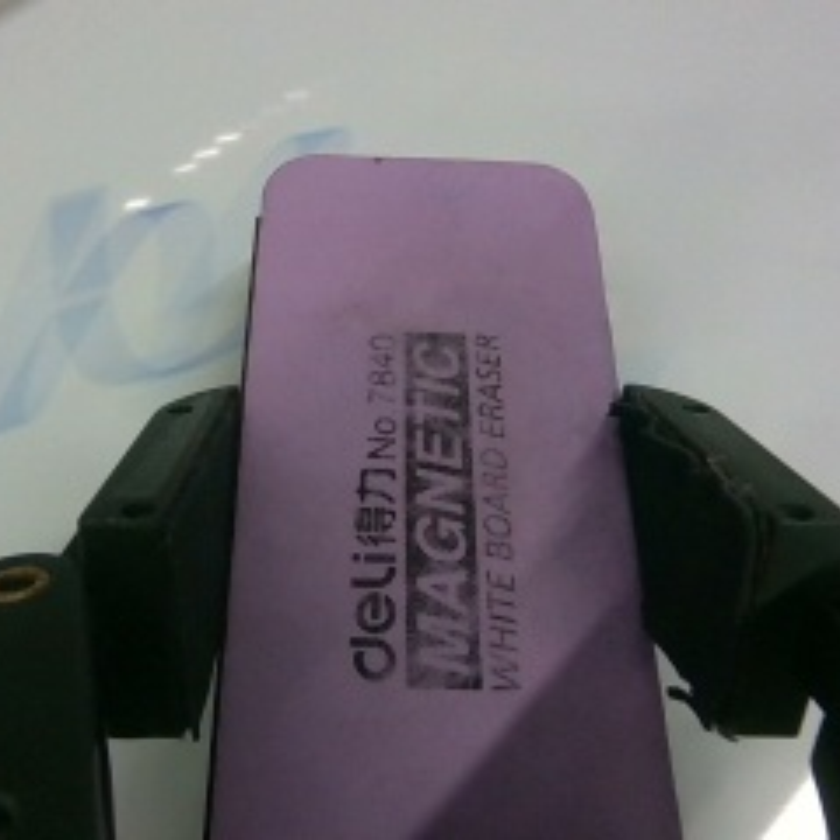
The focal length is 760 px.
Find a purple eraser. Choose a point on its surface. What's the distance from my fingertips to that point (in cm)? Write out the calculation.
Where the fingertips would meet: at (421, 471), depth: about 11.4 cm
Purple eraser: at (442, 691), depth: about 7.7 cm
Ahead = object depth - fingertip depth = 7.7 - 11.4 = -3.7 cm
Right of the fingertips: about -0.1 cm
Down from the fingertips: about 2.0 cm
Total distance = sqrt(ahead^2 + right^2 + down^2) = sqrt((-3.7)^2 + (-0.1)^2 + 2.0^2) = 4.2 cm
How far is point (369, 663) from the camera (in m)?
0.08
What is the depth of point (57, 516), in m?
0.13
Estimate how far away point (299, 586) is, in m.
0.08
